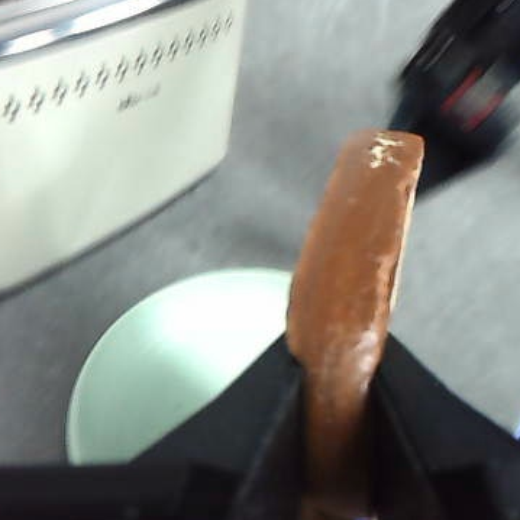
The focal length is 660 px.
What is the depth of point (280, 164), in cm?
57.5
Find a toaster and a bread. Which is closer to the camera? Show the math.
Toaster: at (36, 102), depth ≈ 33.6 cm
Bread: at (352, 275), depth ≈ 10.4 cm
Comparison: 10.4 < 33.6
Answer: bread
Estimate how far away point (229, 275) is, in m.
0.437
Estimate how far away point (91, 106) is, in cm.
37.0
